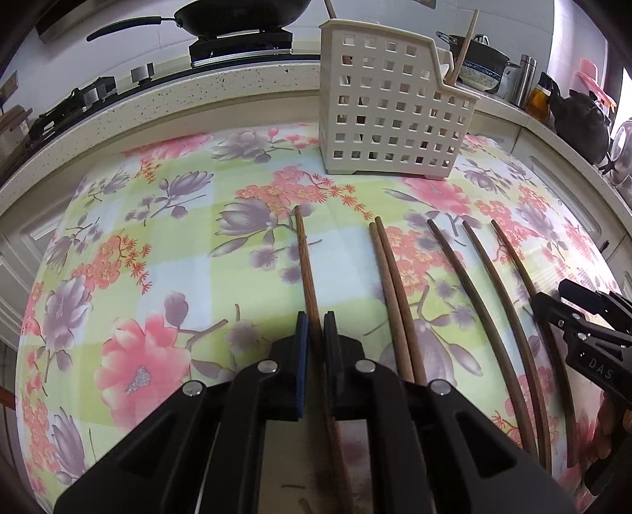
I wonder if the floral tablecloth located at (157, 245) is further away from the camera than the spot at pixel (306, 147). No.
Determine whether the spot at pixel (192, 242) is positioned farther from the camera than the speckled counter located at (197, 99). No.
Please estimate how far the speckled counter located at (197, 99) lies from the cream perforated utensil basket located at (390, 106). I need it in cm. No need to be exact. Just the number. 22
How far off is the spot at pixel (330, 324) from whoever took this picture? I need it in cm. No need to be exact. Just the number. 11
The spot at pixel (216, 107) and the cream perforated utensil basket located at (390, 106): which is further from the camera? spot at pixel (216, 107)
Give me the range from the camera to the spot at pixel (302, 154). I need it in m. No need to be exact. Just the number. 0.25
